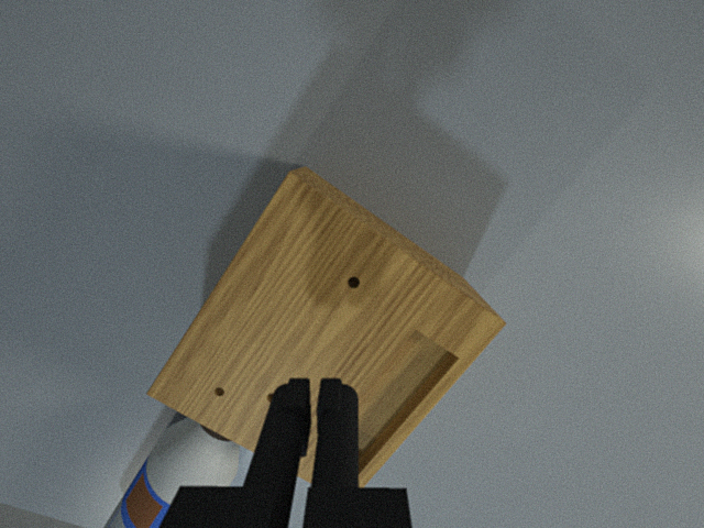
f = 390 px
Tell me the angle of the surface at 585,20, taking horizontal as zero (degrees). Roughly 0 degrees
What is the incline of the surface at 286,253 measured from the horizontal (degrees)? Roughly 0 degrees
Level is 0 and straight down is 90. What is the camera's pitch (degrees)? Roughly 74 degrees
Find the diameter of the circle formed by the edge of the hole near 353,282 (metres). Roughly 0.005 m
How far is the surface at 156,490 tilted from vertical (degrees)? Roughly 63 degrees
